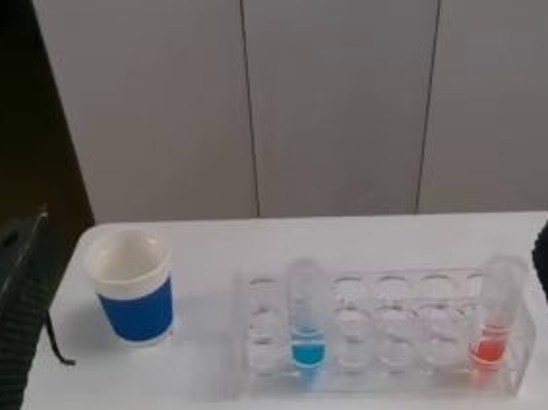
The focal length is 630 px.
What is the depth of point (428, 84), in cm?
135.3
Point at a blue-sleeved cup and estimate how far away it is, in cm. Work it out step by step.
Location: (130, 254)
Edges: (126, 229), (131, 343)
Size in the image = √((131 - 126)² + (343 - 229)²) = 114 px
Physical size ≈ 10.5 cm
Distance = focal length · physical size / size in the image = 630 · 10.5 / 114 = 58.0 cm
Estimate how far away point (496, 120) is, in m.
1.273
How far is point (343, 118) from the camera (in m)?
1.430
